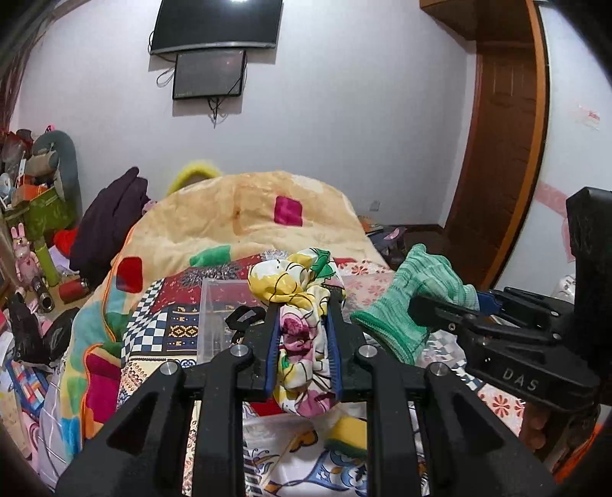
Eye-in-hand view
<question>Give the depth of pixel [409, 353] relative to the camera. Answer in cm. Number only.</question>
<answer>12.3</answer>
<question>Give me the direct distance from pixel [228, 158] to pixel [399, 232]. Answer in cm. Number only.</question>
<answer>116.7</answer>
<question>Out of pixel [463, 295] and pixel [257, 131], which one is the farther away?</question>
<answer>pixel [257, 131]</answer>
